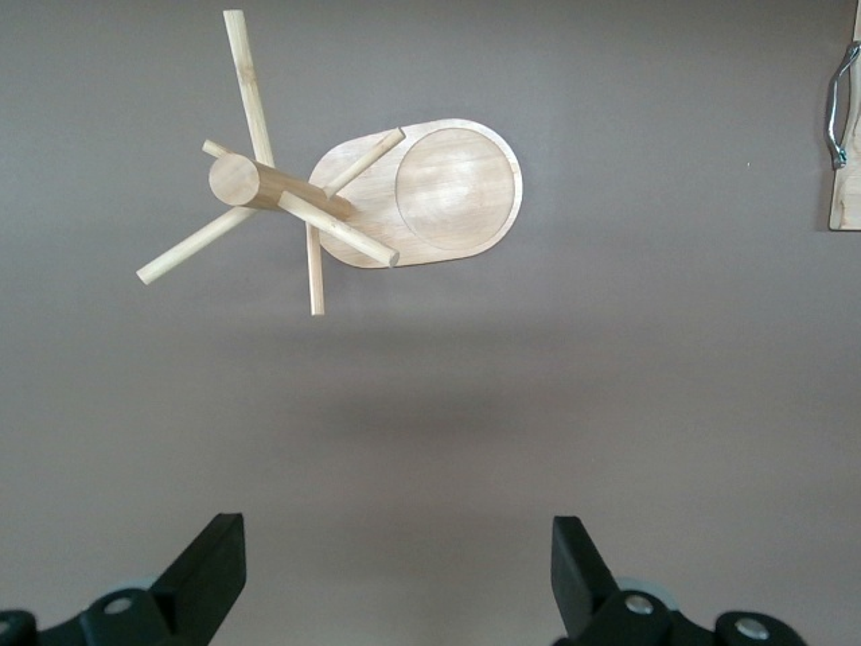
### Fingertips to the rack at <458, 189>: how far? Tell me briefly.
About 409 mm from the rack at <458, 189>.

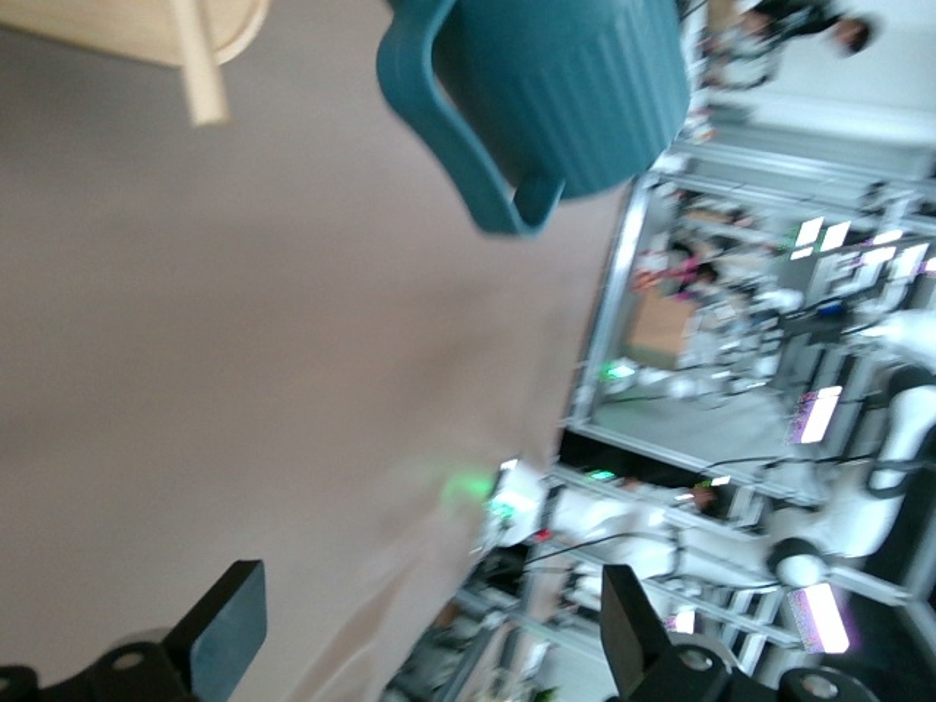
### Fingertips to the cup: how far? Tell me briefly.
About 150 mm from the cup.

